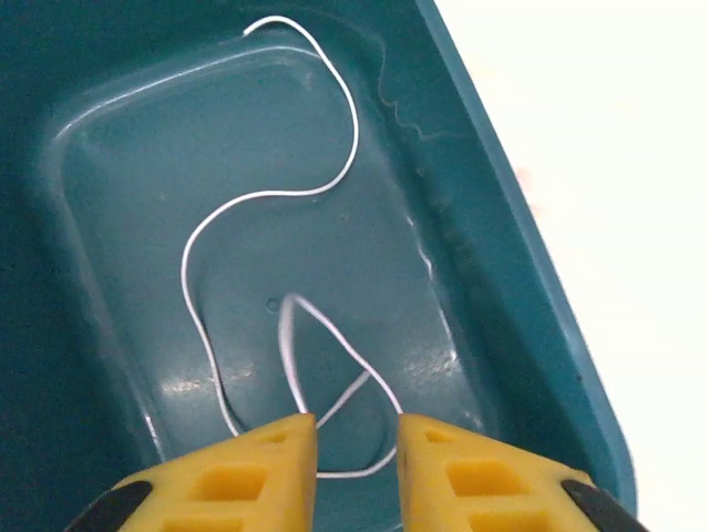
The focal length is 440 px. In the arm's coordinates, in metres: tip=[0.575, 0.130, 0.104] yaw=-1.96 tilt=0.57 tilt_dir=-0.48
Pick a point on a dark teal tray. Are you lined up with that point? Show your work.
Dark teal tray: pixel (422, 255)
Spot straight below the gripper: (343, 382)
Error right in the image ≈ 0.033 m
Error up in the image ≈ 0.051 m
Image right, in the arm's axes = (cos(yaw), sin(yaw)) = (cos(-1.96), sin(-1.96)) = (-0.379, -0.925)
Image up, in the arm's axes = (-sin(yaw), cos(yaw)) = (0.925, -0.379)
Move = error right · image right + error up · image up = 0.033 · (-0.379, -0.925) + 0.051 · (0.925, -0.379) = (0.035, -0.050) m
New position = tip + move = (0.575, 0.130) + (0.035, -0.050) = (0.610, 0.080) m
Length of the move = √(0.035² + (-0.050)²) = 0.061 m
Lined up (within 0.02 m)? 0.061 ≥ 0.02, so no
